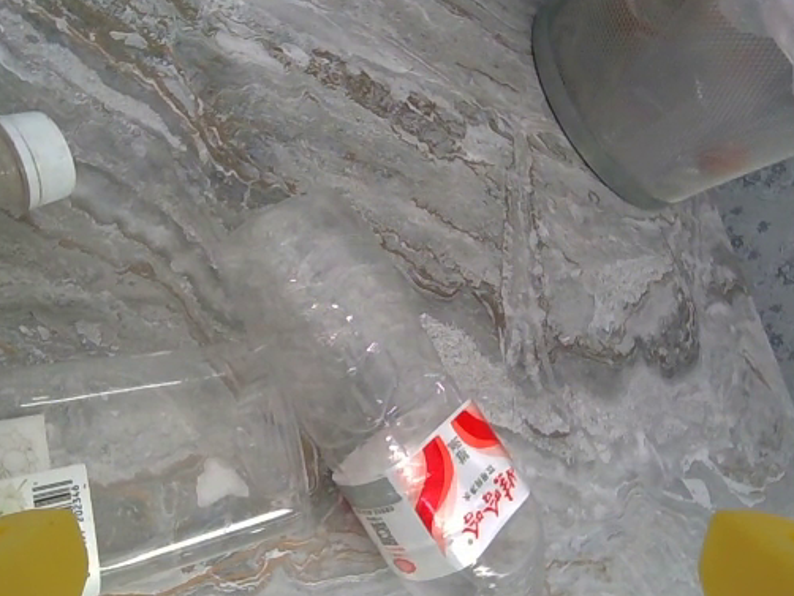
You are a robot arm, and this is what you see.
Suppose a depth-based mist overlay is applied to the picture. Which of the white label @ 68,520 or the white cap @ 40,160 would be hidden less by the mist?
The white label
To set a cup down as far from the white label @ 68,520 as possible, which side of the image should it go on, right or left?
Right
If they were matching objects, which would take up fewer pixels in this wrist-camera shot, the white label @ 68,520 or the white cap @ 40,160?
The white cap
